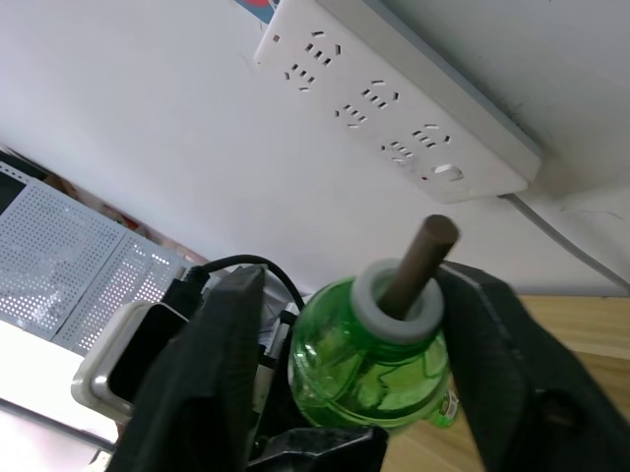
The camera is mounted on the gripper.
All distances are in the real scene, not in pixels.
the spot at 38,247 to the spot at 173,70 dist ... 43.6 inches
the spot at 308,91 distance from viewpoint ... 8.4 inches
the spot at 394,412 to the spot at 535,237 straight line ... 10.2 inches
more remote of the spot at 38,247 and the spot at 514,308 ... the spot at 38,247
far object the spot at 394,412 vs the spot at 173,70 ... the spot at 173,70
